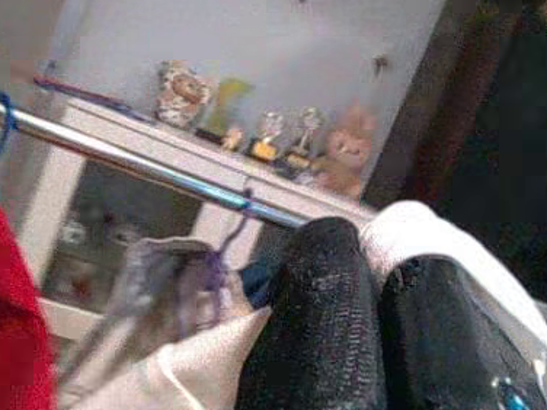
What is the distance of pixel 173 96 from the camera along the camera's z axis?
125.4cm

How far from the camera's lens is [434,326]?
0.218 ft

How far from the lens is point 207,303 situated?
1.953 ft

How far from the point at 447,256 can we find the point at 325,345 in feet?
0.089

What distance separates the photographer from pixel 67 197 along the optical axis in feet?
3.305

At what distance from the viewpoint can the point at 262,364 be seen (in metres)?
0.067

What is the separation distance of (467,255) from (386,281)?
0.015 metres

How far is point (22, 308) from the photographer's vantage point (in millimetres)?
476

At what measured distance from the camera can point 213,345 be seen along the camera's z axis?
0.097 metres

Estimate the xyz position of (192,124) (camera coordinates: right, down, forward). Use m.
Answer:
(-0.169, -0.171, 1.271)

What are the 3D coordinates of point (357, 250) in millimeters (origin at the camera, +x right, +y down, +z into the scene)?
(12, 7, 85)

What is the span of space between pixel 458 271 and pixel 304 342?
27mm

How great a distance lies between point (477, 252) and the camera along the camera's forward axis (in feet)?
0.310

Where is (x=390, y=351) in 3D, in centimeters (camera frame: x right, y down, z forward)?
(1.4, 1.7, 6.8)

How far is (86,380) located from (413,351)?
58.9 centimetres

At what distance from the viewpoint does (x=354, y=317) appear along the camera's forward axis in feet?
0.221
